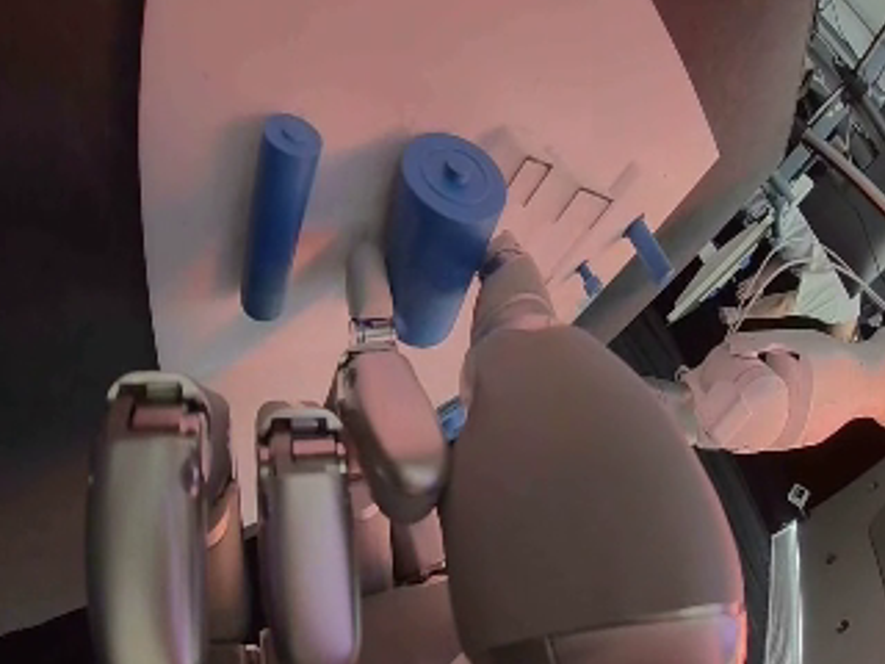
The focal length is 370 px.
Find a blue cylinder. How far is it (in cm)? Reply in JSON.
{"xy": [291, 150], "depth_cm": 7.1}
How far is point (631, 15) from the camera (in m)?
0.104
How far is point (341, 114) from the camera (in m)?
0.087
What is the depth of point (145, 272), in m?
0.085
